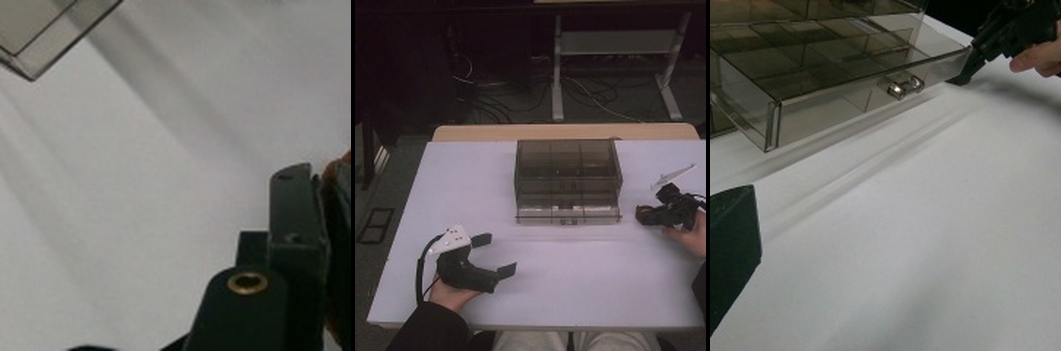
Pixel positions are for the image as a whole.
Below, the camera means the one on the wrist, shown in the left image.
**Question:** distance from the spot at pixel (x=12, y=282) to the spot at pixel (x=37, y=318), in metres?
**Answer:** Looks like 0.012 metres.

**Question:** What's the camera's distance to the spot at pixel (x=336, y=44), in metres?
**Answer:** Estimated at 0.122 metres.

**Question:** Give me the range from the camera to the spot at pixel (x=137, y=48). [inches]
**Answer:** Approximately 5.5 inches.

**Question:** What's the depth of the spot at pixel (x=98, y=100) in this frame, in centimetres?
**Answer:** Roughly 13.8 centimetres from the viewpoint.

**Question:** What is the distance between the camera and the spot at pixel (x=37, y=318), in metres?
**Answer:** Somewhere near 0.126 metres.

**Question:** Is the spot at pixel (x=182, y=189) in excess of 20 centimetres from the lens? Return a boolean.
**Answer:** false

